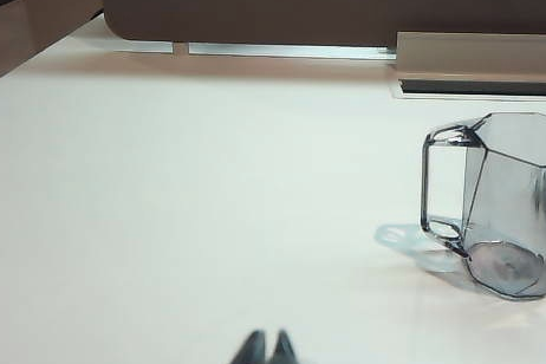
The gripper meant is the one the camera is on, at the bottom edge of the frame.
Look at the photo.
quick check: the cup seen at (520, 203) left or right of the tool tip Should be right.
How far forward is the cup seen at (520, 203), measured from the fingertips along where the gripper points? Something like 193 mm.
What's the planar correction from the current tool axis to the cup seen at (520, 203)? Go 124 mm right and 108 mm down.
